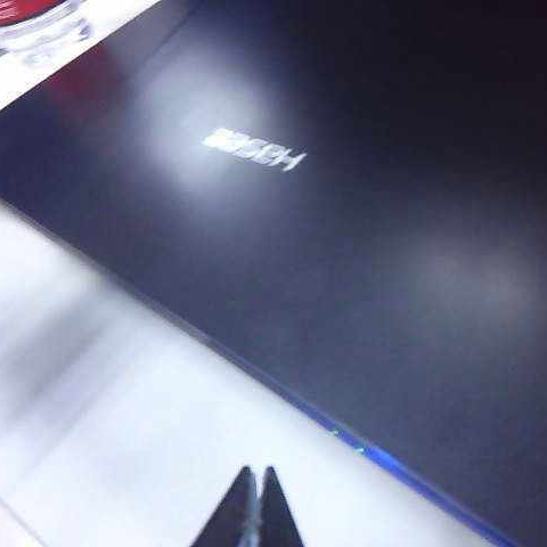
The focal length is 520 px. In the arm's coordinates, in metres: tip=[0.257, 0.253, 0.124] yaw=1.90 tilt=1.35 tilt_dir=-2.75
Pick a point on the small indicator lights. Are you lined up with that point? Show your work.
Small indicator lights: pixel (335, 432)
Where the gripper would land if it went straight down: (302, 535)
Offset right in the image ≈ 0.007 m
Offset up in the image ≈ 0.027 m
Image right, in the arm's axes = (cos(yaw), sin(yaw)) = (cos(1.90), sin(1.90)) = (-0.323, 0.946)
Image up, in the arm's axes = (-sin(yaw), cos(yaw)) = (-0.946, -0.323)
Move = offset right × image right + offset up × image up = 0.007 × (-0.323, 0.946) + 0.027 × (-0.946, -0.323) = (-0.028, -0.002) m
Goal = tip + move = (0.257, 0.253) + (-0.028, -0.002) = (0.229, 0.251) m
Distance to move = √((-0.028)² + (-0.002)²) = 0.028 m
Lined up (within 0.02 m)? 0.028 ≥ 0.02, so no
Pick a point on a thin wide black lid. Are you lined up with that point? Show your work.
Thin wide black lid: pixel (391, 205)
Where the gripper would land if it went straight down: (302, 535)
Offset right in the image ≈ 0.031 m
Offset up in the image ≈ 0.103 m
Image right, in the arm's axes = (cos(yaw), sin(yaw)) = (cos(1.90), sin(1.90)) = (-0.323, 0.946)
Image up, in the arm's axes = (-sin(yaw), cos(yaw)) = (-0.946, -0.323)
Move = offset right × image right + offset up × image up = 0.031 × (-0.323, 0.946) + 0.103 × (-0.946, -0.323) = (-0.107, -0.004) m
Goal = tip + move = (0.257, 0.253) + (-0.107, -0.004) = (0.150, 0.249) m
Distance to move = √((-0.107)² + (-0.004)²) = 0.107 m
Lined up (within 0.02 m)? 0.107 ≥ 0.02, so no
